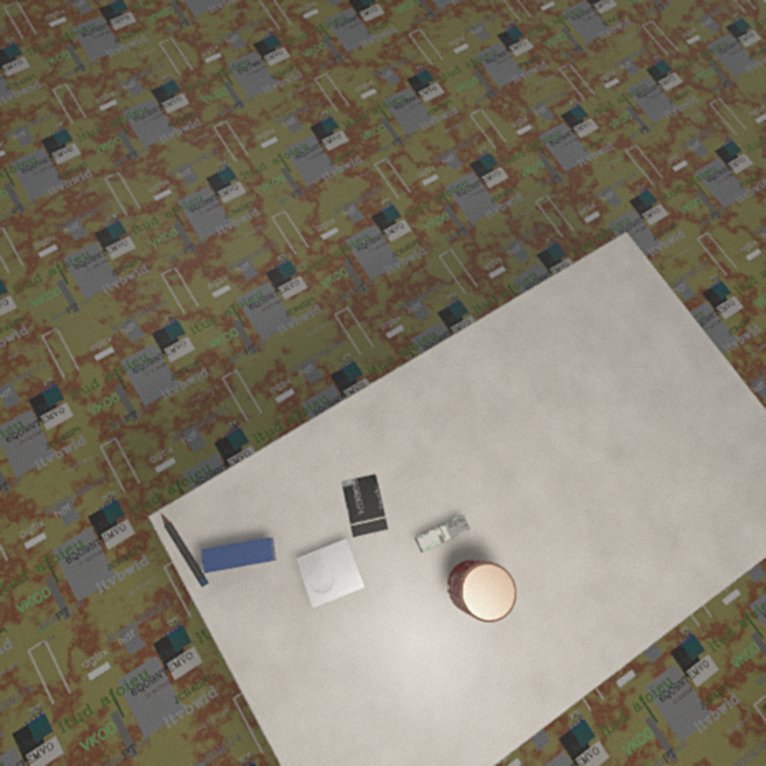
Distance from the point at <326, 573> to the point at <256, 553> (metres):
0.103
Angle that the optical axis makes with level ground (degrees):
75
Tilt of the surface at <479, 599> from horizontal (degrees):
0
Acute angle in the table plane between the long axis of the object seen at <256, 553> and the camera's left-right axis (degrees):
10
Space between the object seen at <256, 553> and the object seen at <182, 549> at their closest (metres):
0.008
